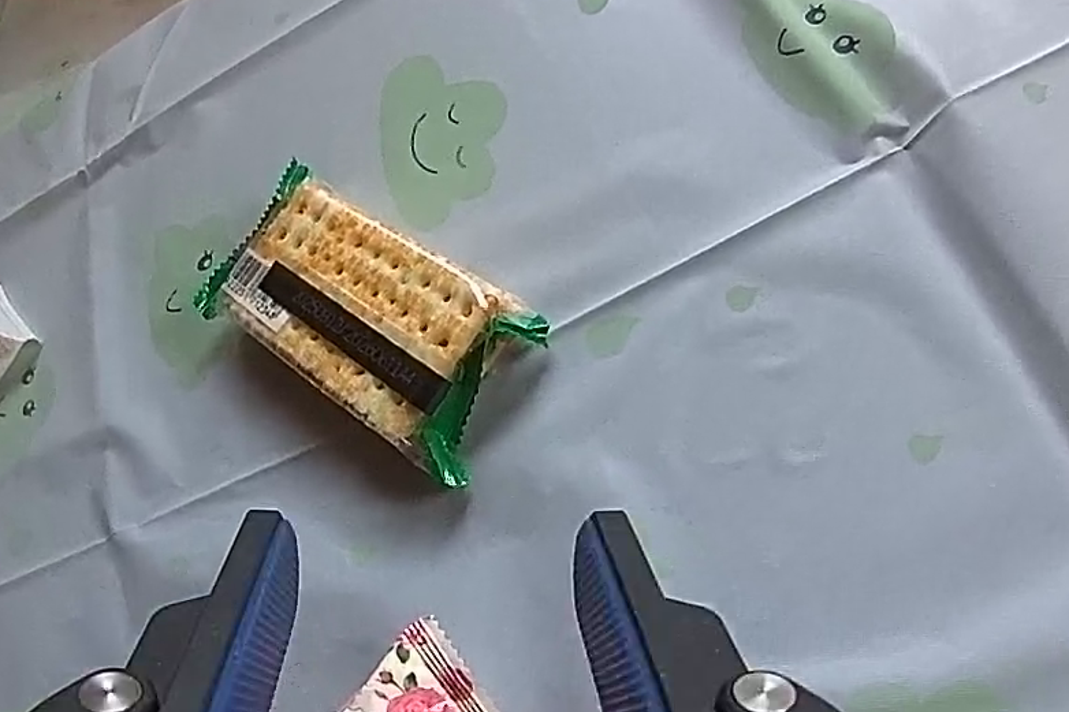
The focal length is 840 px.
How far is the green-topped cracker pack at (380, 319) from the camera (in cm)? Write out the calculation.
Real size ≈ 4.7 cm
Endpoints: (328, 394), (429, 252)
Size in the image = √((429 - 328)² + (394 - 252)²) = 174 px
Depth = focal length · real size / size in the image = 840 · 4.7 / 174 = 22.7 cm
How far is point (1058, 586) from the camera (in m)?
0.135
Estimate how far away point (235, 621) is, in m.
0.090
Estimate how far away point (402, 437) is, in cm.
20.5
